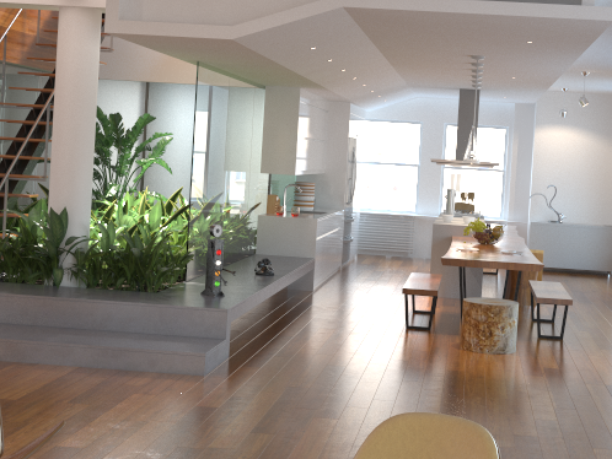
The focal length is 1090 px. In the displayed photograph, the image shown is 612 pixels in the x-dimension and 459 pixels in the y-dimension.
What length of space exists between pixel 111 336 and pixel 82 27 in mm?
2515

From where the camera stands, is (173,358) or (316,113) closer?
(173,358)

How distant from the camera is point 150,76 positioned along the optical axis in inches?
513

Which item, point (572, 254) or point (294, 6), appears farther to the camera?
point (572, 254)

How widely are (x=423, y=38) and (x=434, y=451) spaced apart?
5894mm

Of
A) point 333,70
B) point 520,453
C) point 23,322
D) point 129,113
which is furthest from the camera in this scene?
point 129,113

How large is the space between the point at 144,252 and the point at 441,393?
2790 millimetres

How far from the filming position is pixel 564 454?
5794 mm

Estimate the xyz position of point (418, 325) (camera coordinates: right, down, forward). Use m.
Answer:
(1.04, 0.89, 10.09)

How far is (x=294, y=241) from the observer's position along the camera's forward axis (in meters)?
12.3

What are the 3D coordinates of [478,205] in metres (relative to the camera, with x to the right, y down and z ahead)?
(2.73, -0.38, 17.09)

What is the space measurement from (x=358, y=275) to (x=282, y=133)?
107 inches

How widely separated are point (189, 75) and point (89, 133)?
4264 millimetres

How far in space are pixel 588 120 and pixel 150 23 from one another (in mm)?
10172

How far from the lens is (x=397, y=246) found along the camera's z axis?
1722cm

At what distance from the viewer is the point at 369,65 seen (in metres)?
11.0

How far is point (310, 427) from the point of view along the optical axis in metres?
6.16

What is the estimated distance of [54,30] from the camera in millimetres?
12271

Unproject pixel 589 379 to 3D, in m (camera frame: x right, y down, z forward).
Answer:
(2.07, 1.10, 7.88)

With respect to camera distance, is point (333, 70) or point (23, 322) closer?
point (23, 322)

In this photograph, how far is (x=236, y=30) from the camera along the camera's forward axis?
7.35 m

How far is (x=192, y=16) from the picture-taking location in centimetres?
753

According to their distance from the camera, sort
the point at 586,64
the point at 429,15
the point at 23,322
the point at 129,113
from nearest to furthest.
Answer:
1. the point at 429,15
2. the point at 23,322
3. the point at 586,64
4. the point at 129,113
